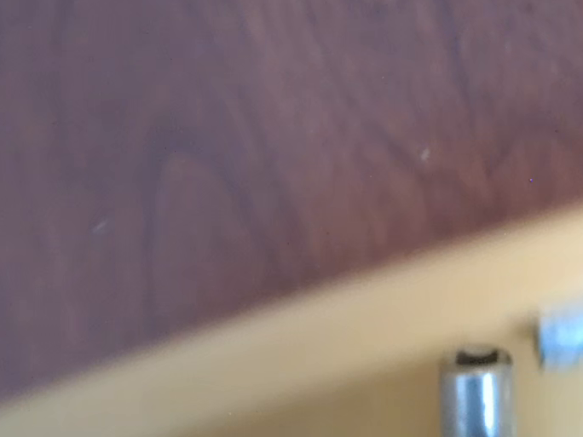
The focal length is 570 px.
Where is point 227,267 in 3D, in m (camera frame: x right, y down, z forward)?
(-0.010, 0.008, 0.119)

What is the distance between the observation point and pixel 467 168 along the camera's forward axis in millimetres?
102

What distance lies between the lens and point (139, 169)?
122 mm

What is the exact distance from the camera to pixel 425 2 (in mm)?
101

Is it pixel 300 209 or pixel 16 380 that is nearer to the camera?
pixel 300 209

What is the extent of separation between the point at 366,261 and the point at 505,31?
0.158 feet

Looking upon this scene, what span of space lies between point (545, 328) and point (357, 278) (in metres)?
0.04

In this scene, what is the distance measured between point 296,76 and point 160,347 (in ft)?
0.18

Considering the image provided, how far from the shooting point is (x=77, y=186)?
0.412 feet

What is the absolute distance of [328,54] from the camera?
0.354 feet

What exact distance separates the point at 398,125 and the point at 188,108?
3.9cm

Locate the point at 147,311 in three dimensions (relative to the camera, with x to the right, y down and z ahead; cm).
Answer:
(-2.4, 1.6, 12.4)

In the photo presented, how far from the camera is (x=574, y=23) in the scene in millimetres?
93

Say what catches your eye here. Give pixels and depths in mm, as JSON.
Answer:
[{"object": "slender silver metal socket", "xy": [476, 416], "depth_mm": 79}]

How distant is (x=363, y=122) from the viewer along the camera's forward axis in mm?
107

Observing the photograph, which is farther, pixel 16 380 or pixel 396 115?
pixel 16 380

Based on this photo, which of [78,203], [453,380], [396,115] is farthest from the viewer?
[78,203]

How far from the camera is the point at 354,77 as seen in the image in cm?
10.7
